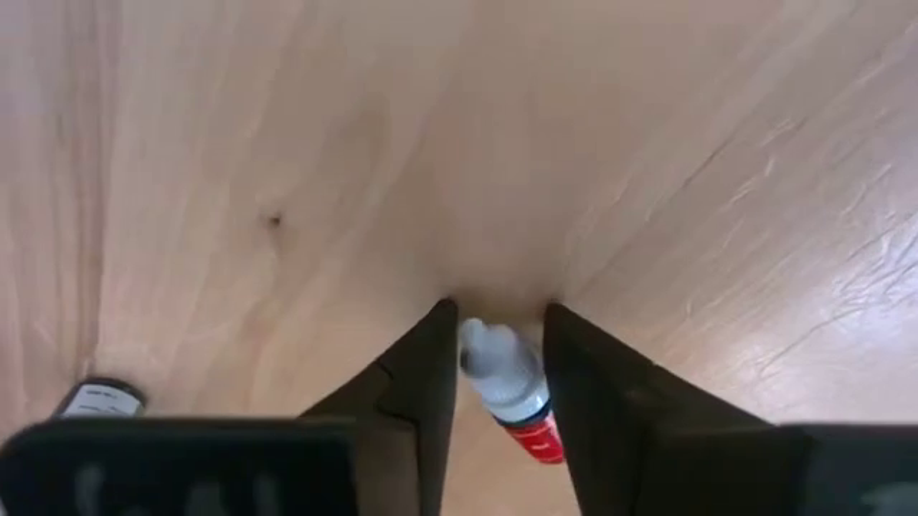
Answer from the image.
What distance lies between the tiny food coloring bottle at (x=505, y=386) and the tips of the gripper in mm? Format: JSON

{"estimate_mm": 14}

